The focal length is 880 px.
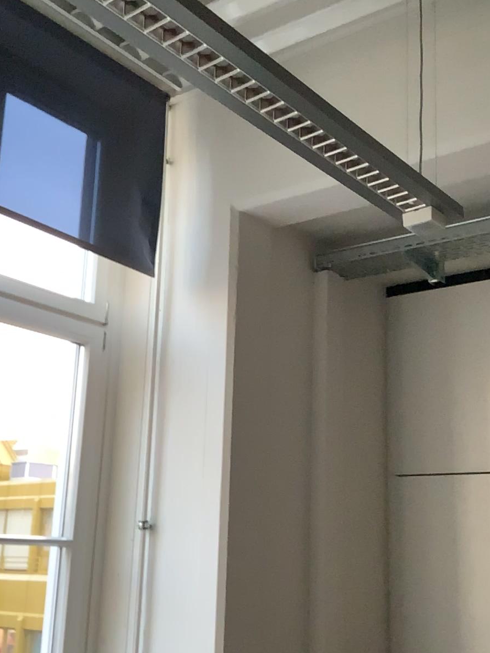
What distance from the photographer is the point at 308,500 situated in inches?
132

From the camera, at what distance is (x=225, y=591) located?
9.56 feet

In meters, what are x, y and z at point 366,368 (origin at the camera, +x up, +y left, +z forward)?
(-0.18, -0.51, 3.72)

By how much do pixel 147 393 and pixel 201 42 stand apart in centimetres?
179

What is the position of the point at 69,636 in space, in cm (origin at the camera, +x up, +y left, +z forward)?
(-109, 62, 310)

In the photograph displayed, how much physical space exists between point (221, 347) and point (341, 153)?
3.82ft

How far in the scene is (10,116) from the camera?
10.9 ft

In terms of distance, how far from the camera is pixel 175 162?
3.46 m

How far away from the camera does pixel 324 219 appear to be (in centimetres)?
335

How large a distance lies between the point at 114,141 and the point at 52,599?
69.4 inches

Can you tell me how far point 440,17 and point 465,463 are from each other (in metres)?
1.76

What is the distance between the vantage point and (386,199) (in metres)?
2.20

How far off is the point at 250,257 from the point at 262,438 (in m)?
0.68

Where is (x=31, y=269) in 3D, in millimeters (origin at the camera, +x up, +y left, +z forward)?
(206, 773, 3208)

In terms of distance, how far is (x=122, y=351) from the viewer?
3.30 m

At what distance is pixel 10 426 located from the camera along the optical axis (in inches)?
143

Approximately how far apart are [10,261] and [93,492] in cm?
89

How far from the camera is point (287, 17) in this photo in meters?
2.74
